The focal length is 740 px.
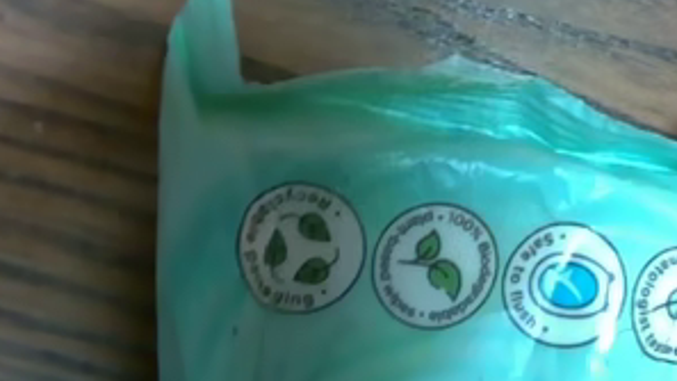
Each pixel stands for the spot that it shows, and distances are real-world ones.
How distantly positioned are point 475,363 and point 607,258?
0.063 feet

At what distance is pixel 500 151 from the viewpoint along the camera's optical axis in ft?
0.27

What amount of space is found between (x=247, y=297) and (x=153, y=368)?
0.098ft

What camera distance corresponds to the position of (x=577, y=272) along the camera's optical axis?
3.13 inches

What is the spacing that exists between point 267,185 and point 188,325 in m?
0.02

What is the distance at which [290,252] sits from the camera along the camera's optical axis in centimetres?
8.0

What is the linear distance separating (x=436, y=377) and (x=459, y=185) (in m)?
0.02

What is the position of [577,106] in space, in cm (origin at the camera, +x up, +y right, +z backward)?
(1.1, 3.0, -9.2)

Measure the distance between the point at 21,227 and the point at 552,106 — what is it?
7.0 cm

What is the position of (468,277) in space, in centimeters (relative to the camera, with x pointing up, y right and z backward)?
(-0.9, 1.4, -7.8)

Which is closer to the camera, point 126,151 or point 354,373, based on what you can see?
point 354,373

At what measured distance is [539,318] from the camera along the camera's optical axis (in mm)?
79

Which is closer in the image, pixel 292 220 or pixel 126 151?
pixel 292 220

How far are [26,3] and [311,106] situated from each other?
4.2 cm

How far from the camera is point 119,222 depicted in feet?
0.33

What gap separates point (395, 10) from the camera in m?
0.10

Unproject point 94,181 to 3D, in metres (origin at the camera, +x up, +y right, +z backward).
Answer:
(0.001, -0.032, -0.101)

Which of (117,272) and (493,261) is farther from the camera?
(117,272)

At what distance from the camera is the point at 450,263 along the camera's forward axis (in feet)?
0.26

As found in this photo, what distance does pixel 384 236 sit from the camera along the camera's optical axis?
0.08 m

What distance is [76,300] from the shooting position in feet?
0.33
